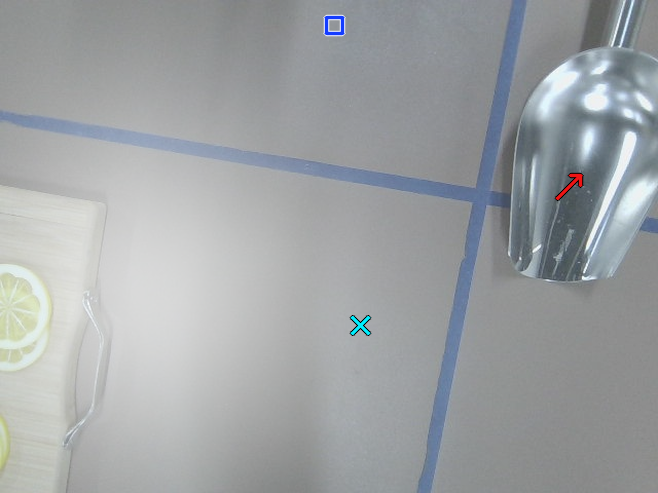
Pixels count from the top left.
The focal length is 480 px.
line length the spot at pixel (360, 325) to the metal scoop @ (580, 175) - 17 centimeters
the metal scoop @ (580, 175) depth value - 30 centimeters
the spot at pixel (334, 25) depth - 33 centimeters
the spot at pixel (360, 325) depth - 34 centimeters
